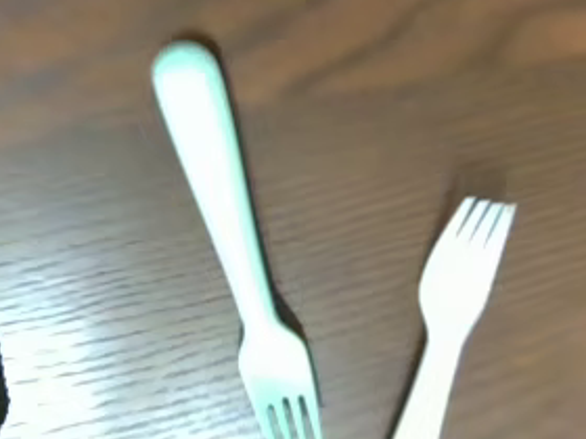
With respect to the white handle near (x=187, y=72), the fork near (x=275, y=368) is positioned to the right in the frame.
Vertical direction in the photo, the white handle near (x=187, y=72) to the fork near (x=275, y=368): down.
